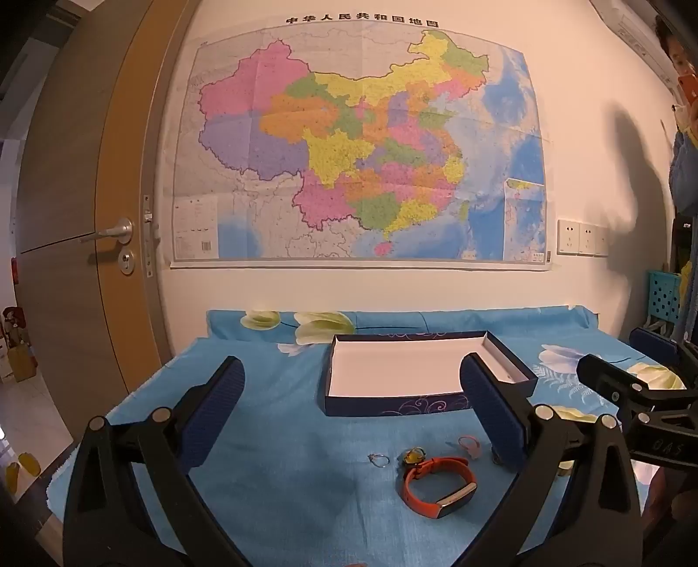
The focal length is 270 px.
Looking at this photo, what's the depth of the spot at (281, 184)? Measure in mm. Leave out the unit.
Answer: 512
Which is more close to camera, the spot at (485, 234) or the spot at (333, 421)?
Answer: spot at (333, 421)
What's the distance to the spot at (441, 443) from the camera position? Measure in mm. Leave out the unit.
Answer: 244
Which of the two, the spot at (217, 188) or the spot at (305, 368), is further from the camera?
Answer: spot at (217, 188)
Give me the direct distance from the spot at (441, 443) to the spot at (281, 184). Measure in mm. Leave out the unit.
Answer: 522
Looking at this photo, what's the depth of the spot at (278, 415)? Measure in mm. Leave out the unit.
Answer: 292
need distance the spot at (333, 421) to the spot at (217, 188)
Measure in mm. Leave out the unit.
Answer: 512
